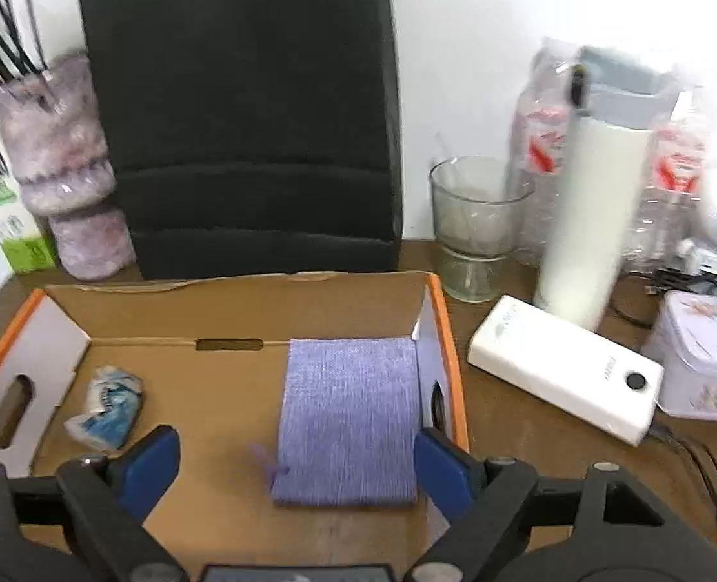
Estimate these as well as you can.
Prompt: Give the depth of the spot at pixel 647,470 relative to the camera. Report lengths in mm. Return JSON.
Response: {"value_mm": 277}

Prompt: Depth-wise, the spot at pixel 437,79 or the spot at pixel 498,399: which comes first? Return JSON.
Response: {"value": "spot at pixel 498,399"}

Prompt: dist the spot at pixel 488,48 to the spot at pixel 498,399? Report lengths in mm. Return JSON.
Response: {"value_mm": 297}

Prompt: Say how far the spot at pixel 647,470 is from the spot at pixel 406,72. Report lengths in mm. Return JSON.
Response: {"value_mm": 379}

